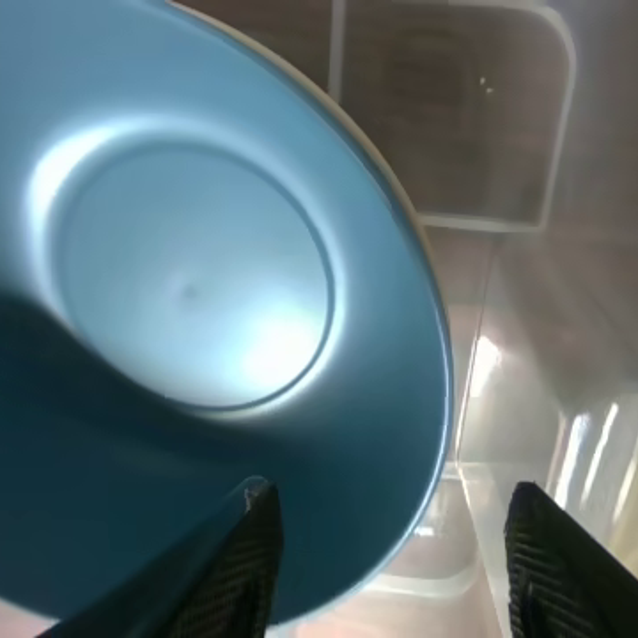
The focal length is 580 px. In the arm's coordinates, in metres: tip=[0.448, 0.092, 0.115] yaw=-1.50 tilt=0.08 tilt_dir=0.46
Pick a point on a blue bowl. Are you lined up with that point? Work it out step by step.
Blue bowl: at (23, 410)
Where the gripper would land: (398, 291)
Error right in the image ≈ -0.120 m
Error up in the image ≈ -0.028 m
Image right, in the arm's axes = (cos(yaw), sin(yaw)) = (cos(-1.50), sin(-1.50)) = (0.071, -0.997)
Image up, in the arm's axes = (-sin(yaw), cos(yaw)) = (0.997, 0.071)
Move = error right × image right + error up × image up = -0.120 × (0.071, -0.997) + (-0.028) × (0.997, 0.071) = (-0.036, 0.118) m
Goal = tip + move = (0.448, 0.092) + (-0.036, 0.118) = (0.412, 0.210) m
Distance to move = √((-0.036)² + 0.118²) = 0.123 m
Lined up (within 0.02 m)? 0.123 ≥ 0.02, so no
